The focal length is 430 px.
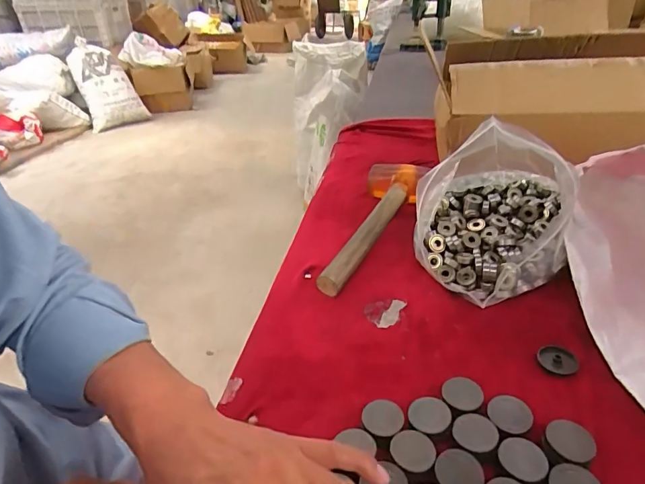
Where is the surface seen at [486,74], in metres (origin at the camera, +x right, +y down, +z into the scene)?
(0.274, -0.280, 0.705)

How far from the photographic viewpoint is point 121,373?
297 mm

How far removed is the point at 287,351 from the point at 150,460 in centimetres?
16.6

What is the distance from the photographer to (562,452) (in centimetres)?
29.8

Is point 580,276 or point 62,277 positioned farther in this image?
point 580,276

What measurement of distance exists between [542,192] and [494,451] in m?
0.357

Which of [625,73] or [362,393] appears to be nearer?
[362,393]

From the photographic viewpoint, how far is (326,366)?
395 millimetres

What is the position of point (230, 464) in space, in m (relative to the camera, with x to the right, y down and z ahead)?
(-0.054, 0.130, 0.251)

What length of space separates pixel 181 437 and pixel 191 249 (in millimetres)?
1975

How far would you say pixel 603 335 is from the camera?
15.08 inches

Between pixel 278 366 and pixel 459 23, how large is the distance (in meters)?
1.691

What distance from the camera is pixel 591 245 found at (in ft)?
1.455

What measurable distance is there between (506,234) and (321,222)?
0.254 meters

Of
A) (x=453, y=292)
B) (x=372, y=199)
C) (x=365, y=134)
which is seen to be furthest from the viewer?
(x=365, y=134)

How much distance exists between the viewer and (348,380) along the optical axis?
0.383 metres

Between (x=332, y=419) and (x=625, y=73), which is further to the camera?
(x=625, y=73)

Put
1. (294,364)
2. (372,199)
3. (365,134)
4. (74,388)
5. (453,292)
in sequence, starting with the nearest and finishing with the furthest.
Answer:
1. (74,388)
2. (294,364)
3. (453,292)
4. (372,199)
5. (365,134)

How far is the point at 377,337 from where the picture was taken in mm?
427

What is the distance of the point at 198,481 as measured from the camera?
0.801 ft

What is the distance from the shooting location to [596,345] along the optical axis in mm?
381

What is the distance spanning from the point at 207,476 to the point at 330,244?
35.2 cm

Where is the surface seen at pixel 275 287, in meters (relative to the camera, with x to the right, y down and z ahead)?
(-0.055, 0.054, 0.505)
